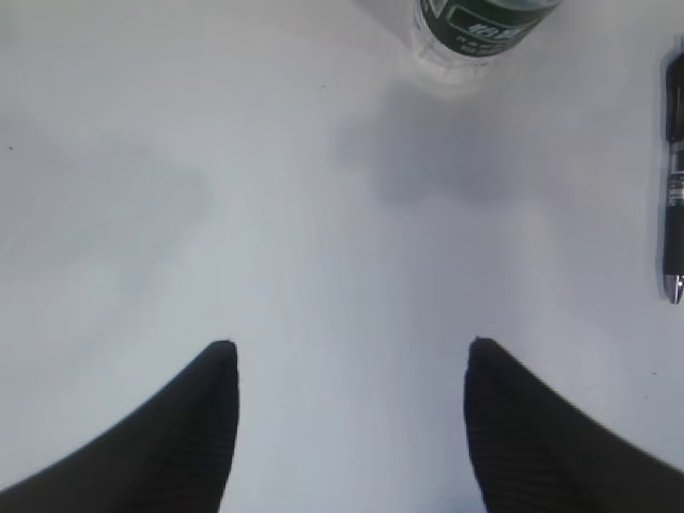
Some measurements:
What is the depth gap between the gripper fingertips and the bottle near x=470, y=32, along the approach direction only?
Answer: 14.0 centimetres
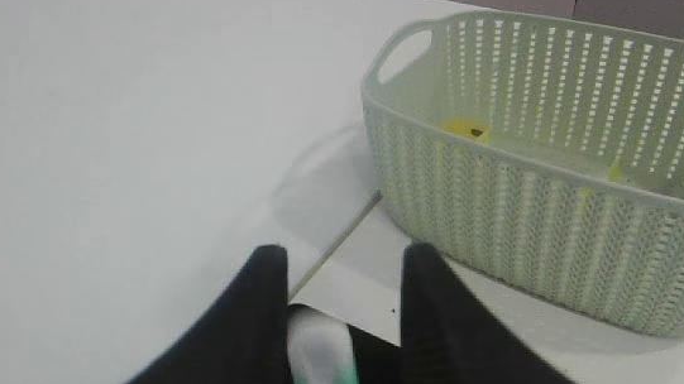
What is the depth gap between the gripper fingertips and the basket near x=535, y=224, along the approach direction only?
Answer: 15.3 centimetres
